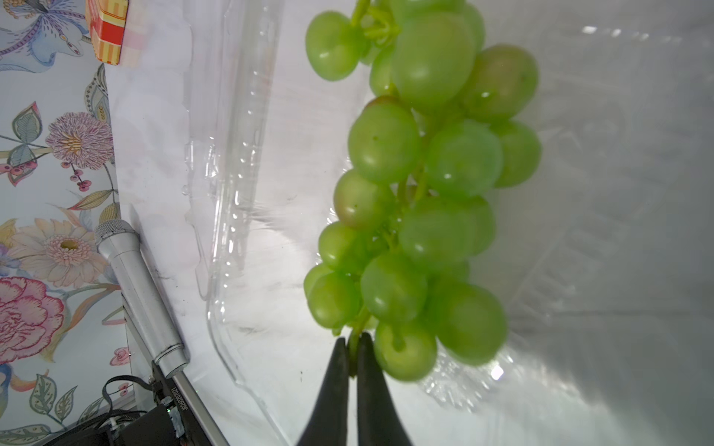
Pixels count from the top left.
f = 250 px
In this image, the depth of the spot at pixel (183, 297) is roughly 301 millimetres.
The spot at pixel (203, 246) appears at a camera distance of 244 millimetres.
The straight-line distance between the spot at pixel (215, 374) and the spot at pixel (203, 246) is 136 millimetres.
The estimated depth of the spot at pixel (498, 259) from the camera is 93 millimetres.
